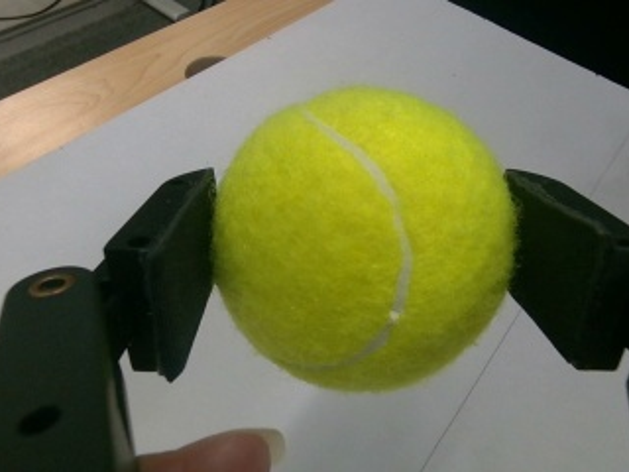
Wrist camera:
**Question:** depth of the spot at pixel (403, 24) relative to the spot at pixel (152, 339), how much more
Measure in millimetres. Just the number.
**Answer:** 345

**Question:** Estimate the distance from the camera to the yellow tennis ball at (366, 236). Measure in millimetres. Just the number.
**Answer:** 61

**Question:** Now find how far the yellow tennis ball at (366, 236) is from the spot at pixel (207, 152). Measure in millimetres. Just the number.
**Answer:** 263

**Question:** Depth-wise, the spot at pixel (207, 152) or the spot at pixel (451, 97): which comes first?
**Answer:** spot at pixel (207, 152)

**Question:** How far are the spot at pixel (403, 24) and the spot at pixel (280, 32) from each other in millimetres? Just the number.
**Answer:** 127

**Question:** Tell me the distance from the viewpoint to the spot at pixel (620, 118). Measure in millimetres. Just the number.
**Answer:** 366

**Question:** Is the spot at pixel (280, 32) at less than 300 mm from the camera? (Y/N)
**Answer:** N

